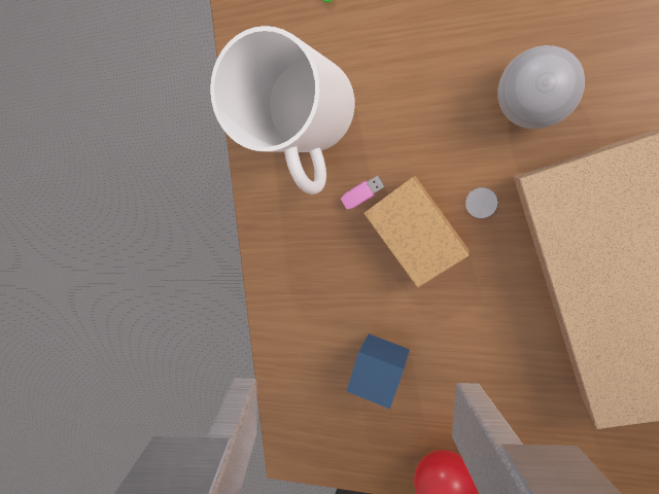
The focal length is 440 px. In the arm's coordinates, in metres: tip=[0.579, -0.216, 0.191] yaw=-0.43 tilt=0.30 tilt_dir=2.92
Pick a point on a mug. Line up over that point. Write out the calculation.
Mug: at (281, 99)
Spot straight below the gripper: (423, 249)
Gap right in the image ≈ -0.138 m
Gap up in the image ≈ 0.124 m
Image right, in the arm's axes = (cos(yaw), sin(yaw)) = (cos(-0.43), sin(-0.43)) = (0.909, -0.417)
Image up, in the arm's axes = (-sin(yaw), cos(yaw)) = (0.417, 0.909)
Move = gap right × image right + gap up × image up = -0.138 × (0.909, -0.417) + 0.124 × (0.417, 0.909) = (-0.074, 0.170) m
Goal = tip + move = (0.579, -0.216) + (-0.074, 0.170) = (0.505, -0.046) m
Length of the move = √((-0.074)² + 0.170²) = 0.185 m
Lined up before moving (within 0.02 m)? 0.185 ≥ 0.02, so no
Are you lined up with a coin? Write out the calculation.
Coin: at (481, 203)
Spot straight below the gripper: (423, 249)
Gap right in the image ≈ 0.042 m
Gap up in the image ≈ 0.038 m
Image right, in the arm's axes = (cos(yaw), sin(yaw)) = (cos(-0.43), sin(-0.43)) = (0.909, -0.417)
Image up, in the arm's axes = (-sin(yaw), cos(yaw)) = (0.417, 0.909)
Move = gap right × image right + gap up × image up = 0.042 × (0.909, -0.417) + 0.038 × (0.417, 0.909) = (0.054, 0.017) m
Goal = tip + move = (0.579, -0.216) + (0.054, 0.017) = (0.633, -0.199) m
Length of the move = √(0.054² + 0.017²) = 0.057 m
Lined up (within 0.02 m)? 0.057 ≥ 0.02, so no
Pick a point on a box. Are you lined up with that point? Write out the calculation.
Box: at (417, 232)
Spot straight below the gripper: (423, 249)
Gap right in the image ≈ -0.006 m
Gap up in the image ≈ 0.014 m
Image right, in the arm's axes = (cos(yaw), sin(yaw)) = (cos(-0.43), sin(-0.43)) = (0.909, -0.417)
Image up, in the arm's axes = (-sin(yaw), cos(yaw)) = (0.417, 0.909)
Move = gap right × image right + gap up × image up = -0.006 × (0.909, -0.417) + 0.014 × (0.417, 0.909) = (0.000, 0.015) m
Goal = tip + move = (0.579, -0.216) + (0.000, 0.015) = (0.579, -0.201) m
Length of the move = √(0.000² + 0.015²) = 0.015 m
Lined up (within 0.02 m)? 0.015 < 0.02, so yes
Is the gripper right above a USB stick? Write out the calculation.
USB stick: at (361, 192)
Spot straight below the gripper: (423, 249)
Gap right in the image ≈ -0.059 m
Gap up in the image ≈ 0.042 m
Image right, in the arm's axes = (cos(yaw), sin(yaw)) = (cos(-0.43), sin(-0.43)) = (0.909, -0.417)
Image up, in the arm's axes = (-sin(yaw), cos(yaw)) = (0.417, 0.909)
Move = gap right × image right + gap up × image up = -0.059 × (0.909, -0.417) + 0.042 × (0.417, 0.909) = (-0.036, 0.063) m
Goal = tip + move = (0.579, -0.216) + (-0.036, 0.063) = (0.543, -0.153) m
Length of the move = √((-0.036)² + 0.063²) = 0.073 m
Lined up (within 0.02 m)? 0.073 ≥ 0.02, so no
